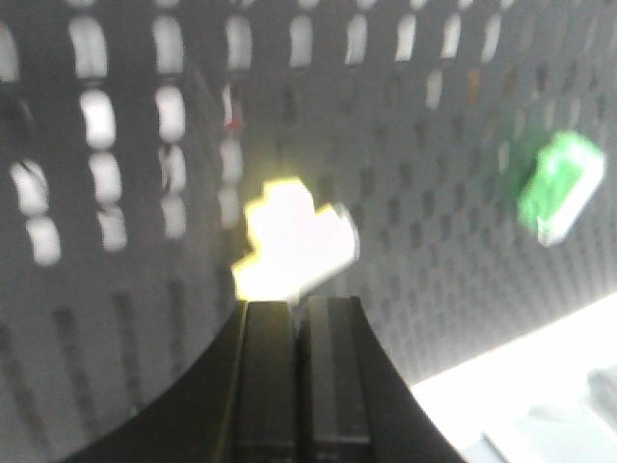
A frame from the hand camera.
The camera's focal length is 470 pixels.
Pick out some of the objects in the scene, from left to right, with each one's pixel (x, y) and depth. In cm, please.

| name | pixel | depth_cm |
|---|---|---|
| black perforated basket | [135, 135] | 12.4 |
| yellow block | [296, 247] | 16.0 |
| green block | [570, 169] | 20.6 |

